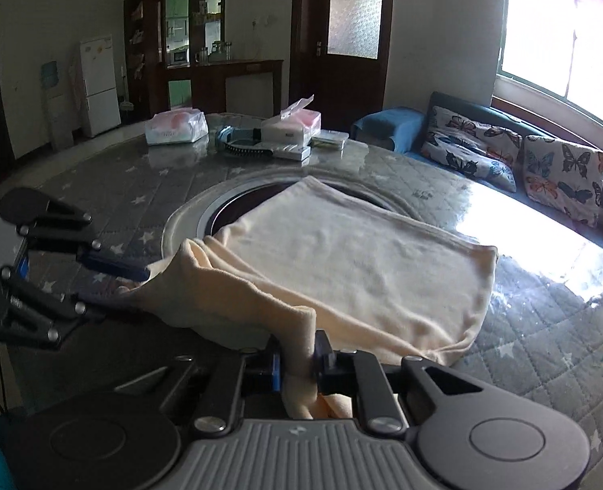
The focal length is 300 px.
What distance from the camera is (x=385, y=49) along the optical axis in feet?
5.888

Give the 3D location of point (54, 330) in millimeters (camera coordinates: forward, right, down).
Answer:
(132, -153, 50)

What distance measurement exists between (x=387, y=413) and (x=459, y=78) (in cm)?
219.9

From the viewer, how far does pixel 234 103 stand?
260.4 cm

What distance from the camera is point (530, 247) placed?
34.3cm

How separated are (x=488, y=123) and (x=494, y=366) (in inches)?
74.20

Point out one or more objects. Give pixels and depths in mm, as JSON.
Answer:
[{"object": "blue-grey brush", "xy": [241, 145], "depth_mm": 510}, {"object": "plastic pack", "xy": [177, 131], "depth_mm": 568}]

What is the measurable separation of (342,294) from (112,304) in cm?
18.8

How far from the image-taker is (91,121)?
3015 mm

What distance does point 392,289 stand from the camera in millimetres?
263

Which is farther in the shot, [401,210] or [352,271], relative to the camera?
[401,210]

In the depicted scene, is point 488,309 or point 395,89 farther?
point 395,89

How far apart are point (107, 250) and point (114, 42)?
15.762ft

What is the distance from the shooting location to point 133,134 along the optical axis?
307.0 cm

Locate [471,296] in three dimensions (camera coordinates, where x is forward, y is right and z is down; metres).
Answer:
(0.253, 0.166, 0.048)

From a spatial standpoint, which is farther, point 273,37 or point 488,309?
point 273,37

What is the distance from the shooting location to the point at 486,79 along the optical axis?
1.495 metres

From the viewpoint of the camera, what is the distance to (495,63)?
140.6 cm
